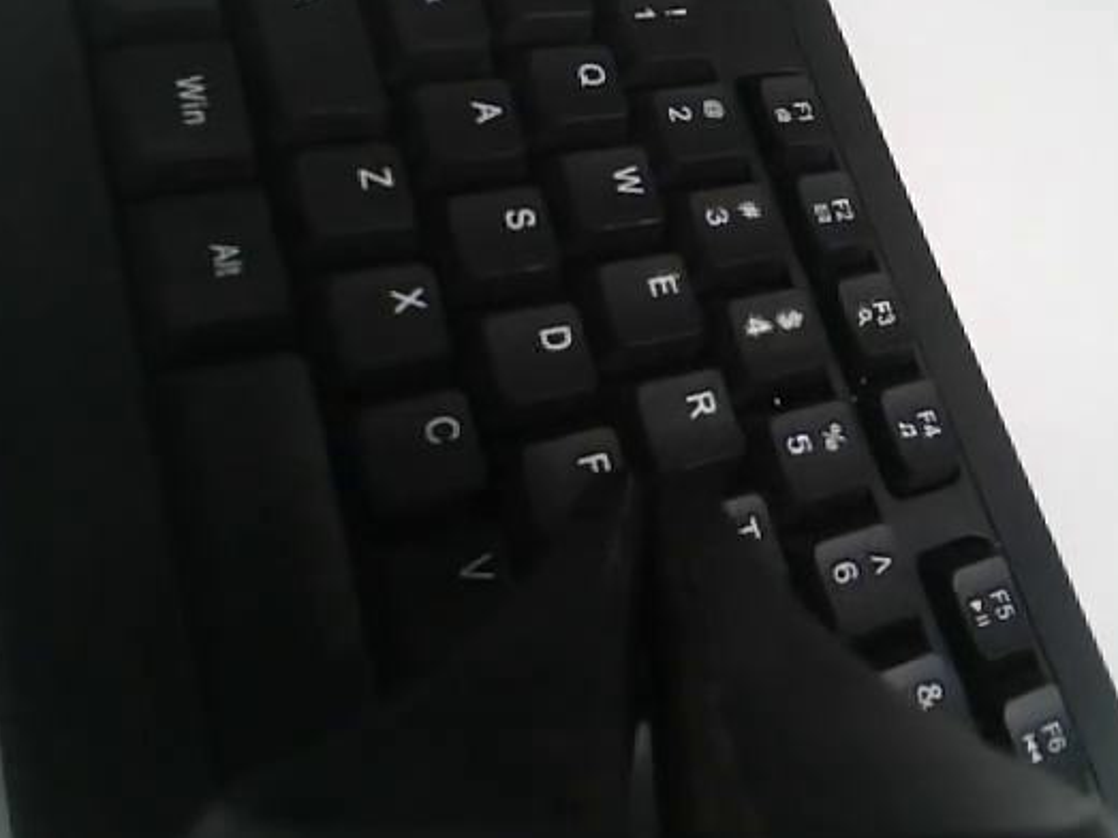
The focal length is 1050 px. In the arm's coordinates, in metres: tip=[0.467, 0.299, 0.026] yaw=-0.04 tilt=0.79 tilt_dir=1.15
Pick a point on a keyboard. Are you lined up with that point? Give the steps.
Keyboard: pixel (394, 212)
Where the gripper would land if it went straight down: (590, 618)
Error right in the image ≈ -0.029 m
Error up in the image ≈ 0.054 m
Image right, in the arm's axes = (cos(yaw), sin(yaw)) = (cos(-0.04), sin(-0.04)) = (0.999, -0.040)
Image up, in the arm's axes = (-sin(yaw), cos(yaw)) = (0.040, 0.999)
Move = error right × image right + error up × image up = -0.029 × (0.999, -0.040) + 0.054 × (0.040, 0.999) = (-0.027, 0.055) m
New position = tip + move = (0.467, 0.299) + (-0.027, 0.055) = (0.440, 0.354) m
Distance to move = √((-0.027)² + 0.055²) = 0.061 m
Lined up (within 0.02 m)? 0.061 ≥ 0.02, so no
